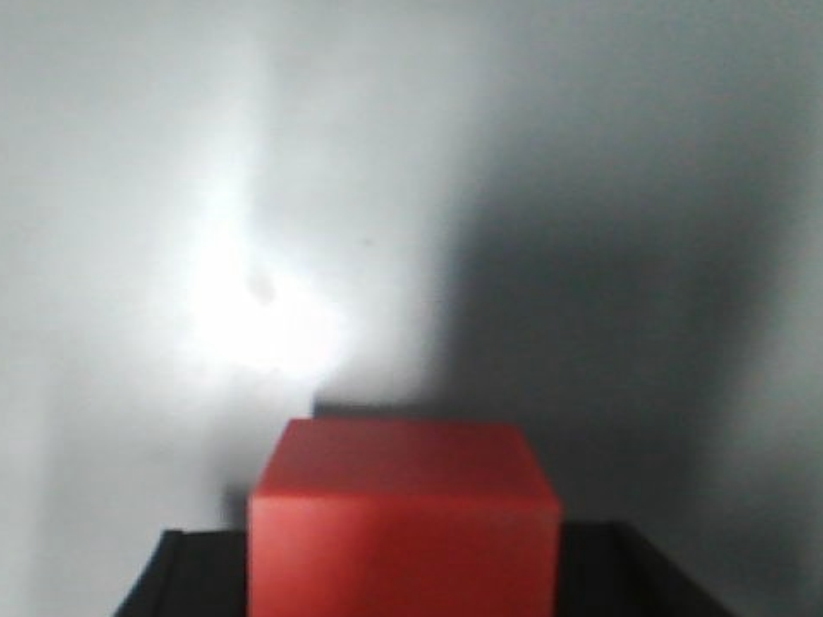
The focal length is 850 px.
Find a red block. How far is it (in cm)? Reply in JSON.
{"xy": [402, 538], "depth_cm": 9.1}
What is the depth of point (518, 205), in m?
0.127
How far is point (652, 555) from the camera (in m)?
0.101
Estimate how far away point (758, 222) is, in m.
0.126
